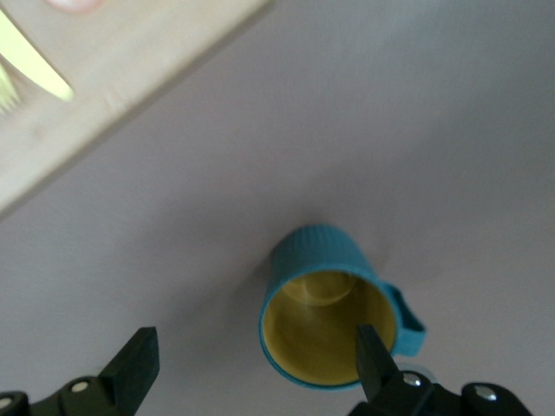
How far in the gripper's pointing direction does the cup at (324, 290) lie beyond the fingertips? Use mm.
About 108 mm.
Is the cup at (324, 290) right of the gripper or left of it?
Right, I think.
